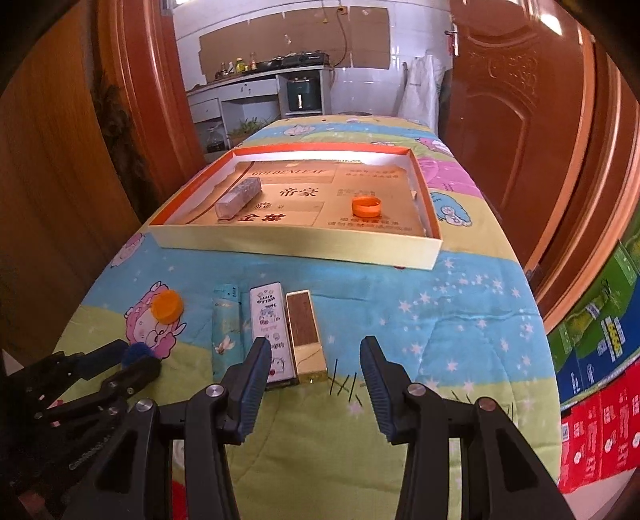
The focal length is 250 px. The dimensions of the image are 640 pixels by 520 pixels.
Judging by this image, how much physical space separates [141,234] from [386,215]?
1.058 feet

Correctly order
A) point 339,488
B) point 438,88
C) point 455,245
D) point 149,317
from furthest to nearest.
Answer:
point 438,88
point 455,245
point 149,317
point 339,488

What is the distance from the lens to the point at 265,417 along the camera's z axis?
128 mm

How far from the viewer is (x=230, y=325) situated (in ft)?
0.535

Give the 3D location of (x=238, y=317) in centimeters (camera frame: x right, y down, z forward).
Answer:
(-5.8, 2.7, 16.9)

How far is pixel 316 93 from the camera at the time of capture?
4.831 ft

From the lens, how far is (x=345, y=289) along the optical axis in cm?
18.8

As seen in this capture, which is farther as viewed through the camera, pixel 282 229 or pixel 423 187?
pixel 423 187

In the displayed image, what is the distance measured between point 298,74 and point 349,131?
144.8 cm

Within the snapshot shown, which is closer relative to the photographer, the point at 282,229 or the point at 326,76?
the point at 282,229

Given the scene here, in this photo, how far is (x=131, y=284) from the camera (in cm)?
21.3

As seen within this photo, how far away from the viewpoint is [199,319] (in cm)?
17.9

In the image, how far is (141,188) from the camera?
0.308 m

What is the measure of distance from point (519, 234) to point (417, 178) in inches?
20.51

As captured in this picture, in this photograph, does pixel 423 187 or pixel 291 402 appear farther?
pixel 423 187

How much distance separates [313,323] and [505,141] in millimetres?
826

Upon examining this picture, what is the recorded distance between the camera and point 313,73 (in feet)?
4.325

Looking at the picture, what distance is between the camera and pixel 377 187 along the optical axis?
0.287 metres

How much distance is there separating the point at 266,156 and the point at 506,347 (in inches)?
16.33

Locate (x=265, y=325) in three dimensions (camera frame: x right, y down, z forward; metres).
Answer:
(-0.035, 0.031, 0.161)

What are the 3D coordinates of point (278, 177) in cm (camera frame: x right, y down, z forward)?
(-5.7, -14.9, 33.2)

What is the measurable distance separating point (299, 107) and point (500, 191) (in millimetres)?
1617

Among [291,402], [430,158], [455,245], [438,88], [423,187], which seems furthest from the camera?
[438,88]
